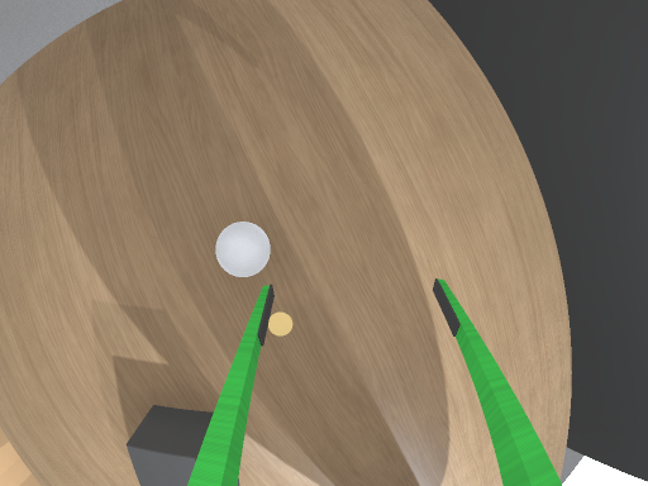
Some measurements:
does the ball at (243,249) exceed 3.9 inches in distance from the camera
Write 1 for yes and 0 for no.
1
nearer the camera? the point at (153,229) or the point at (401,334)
The point at (153,229).
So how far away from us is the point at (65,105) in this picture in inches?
About 7.0 inches.
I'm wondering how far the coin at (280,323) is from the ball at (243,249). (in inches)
About 3.0 inches.
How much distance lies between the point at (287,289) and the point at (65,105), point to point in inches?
About 12.9 inches.
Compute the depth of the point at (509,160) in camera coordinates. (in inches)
About 11.8 inches.
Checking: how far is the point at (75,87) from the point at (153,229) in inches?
About 8.6 inches.
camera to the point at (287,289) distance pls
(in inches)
About 8.8 inches.
